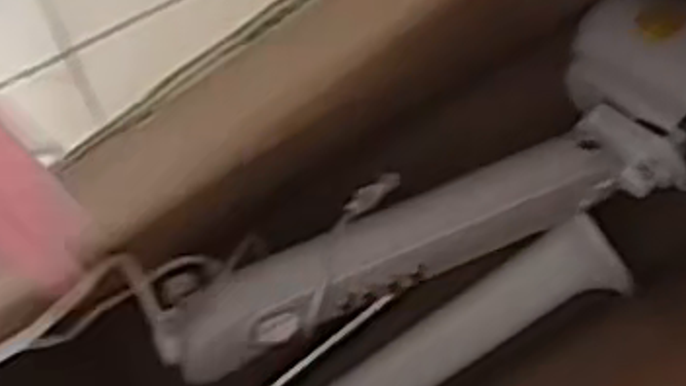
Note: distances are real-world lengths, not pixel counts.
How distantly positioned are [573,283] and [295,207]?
0.217 meters

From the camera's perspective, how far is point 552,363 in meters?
0.774

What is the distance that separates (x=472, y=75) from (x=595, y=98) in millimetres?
96

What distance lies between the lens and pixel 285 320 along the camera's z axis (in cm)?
77.7

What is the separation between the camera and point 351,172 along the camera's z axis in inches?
33.71

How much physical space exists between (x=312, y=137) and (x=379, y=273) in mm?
137

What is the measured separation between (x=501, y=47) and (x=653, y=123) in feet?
0.466

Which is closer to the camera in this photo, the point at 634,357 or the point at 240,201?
the point at 634,357

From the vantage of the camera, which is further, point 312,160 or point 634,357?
point 312,160

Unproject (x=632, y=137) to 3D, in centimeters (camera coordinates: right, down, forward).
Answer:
(20.3, -3.9, 78.0)

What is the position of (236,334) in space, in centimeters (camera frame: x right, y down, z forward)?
(-7.2, 9.6, 76.0)

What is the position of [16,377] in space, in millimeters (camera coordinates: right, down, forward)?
(-203, 115, 702)

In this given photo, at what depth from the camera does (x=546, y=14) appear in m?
0.848

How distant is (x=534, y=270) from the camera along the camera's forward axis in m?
0.837

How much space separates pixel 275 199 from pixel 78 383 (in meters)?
0.201

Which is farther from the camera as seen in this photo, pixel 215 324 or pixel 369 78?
pixel 369 78

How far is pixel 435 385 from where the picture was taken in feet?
2.787

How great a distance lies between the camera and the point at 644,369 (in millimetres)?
706

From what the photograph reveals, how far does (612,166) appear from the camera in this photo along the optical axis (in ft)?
2.569

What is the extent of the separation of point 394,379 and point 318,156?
182 millimetres

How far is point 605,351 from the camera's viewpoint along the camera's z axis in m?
0.751
